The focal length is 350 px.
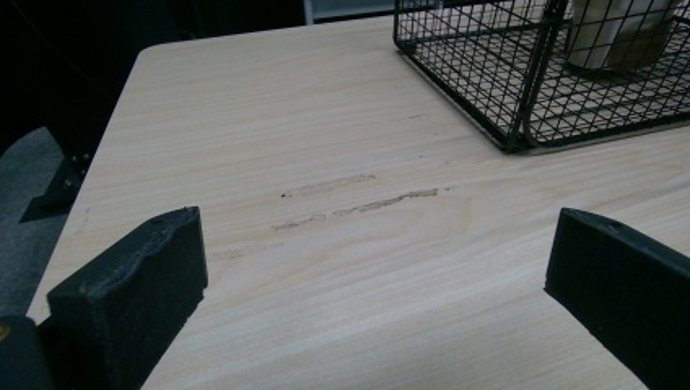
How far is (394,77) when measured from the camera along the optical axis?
32.5 cm

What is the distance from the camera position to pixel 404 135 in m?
0.251

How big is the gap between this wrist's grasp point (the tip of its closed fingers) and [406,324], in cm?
5.7

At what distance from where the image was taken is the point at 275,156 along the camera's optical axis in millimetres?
240

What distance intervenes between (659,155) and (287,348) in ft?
0.815

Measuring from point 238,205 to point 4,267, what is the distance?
1.251 m

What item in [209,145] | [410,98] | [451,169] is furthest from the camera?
[410,98]

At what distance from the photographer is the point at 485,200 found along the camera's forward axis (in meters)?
0.196

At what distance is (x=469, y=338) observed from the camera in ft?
0.453

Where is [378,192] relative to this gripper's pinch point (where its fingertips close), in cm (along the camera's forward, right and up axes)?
(9.3, 1.0, 0.9)

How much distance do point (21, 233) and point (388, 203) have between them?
4.610 feet

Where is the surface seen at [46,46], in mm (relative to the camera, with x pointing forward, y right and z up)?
(1031, -879, 439)

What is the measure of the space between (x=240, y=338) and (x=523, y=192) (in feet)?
0.544

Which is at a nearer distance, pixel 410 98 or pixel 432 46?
pixel 410 98

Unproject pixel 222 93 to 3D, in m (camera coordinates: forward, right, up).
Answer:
(0.318, -0.111, 0.092)

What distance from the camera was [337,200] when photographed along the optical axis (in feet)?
0.666

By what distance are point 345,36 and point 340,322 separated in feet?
1.179

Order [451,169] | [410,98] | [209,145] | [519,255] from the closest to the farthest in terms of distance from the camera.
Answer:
1. [519,255]
2. [451,169]
3. [209,145]
4. [410,98]

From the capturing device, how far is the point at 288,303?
0.154 m

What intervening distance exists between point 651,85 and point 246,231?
335 mm

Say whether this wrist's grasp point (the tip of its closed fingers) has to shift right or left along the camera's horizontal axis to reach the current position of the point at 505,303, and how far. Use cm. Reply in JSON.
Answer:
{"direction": "right", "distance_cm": 5.8}

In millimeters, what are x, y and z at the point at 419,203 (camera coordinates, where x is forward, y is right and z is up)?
(198, 41, -5)

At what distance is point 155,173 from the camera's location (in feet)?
0.766

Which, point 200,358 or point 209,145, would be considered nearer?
point 200,358

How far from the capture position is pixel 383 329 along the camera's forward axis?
14.3 centimetres

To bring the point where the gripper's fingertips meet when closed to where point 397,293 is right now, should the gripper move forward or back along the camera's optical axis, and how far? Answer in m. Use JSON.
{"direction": "forward", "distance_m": 0.042}

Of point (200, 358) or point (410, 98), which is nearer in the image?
point (200, 358)
